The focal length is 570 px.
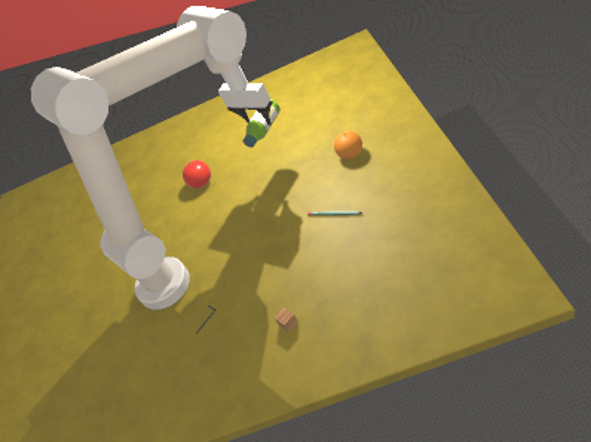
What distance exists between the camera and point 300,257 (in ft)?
4.110

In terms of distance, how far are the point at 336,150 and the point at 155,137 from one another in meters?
0.660

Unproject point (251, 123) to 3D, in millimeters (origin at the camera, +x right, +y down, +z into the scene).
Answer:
(-103, -226, 1324)

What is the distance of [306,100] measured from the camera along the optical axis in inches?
64.00

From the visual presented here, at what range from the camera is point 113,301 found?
1343 millimetres

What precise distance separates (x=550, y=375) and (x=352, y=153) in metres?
0.931

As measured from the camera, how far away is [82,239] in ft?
5.053

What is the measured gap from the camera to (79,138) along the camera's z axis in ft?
3.296

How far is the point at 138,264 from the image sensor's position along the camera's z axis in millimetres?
1174

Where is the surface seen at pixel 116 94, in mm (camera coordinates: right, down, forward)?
(-327, -233, 1023)

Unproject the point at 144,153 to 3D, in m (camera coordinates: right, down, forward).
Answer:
(-0.462, -0.208, 1.717)

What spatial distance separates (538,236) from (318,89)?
0.968 metres

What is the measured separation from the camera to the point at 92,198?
109.2 cm

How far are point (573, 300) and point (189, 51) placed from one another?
143.1cm

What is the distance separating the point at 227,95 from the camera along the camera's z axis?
1290 mm

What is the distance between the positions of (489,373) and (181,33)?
4.401ft

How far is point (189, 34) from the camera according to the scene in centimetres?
110.2

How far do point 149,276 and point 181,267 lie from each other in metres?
0.089
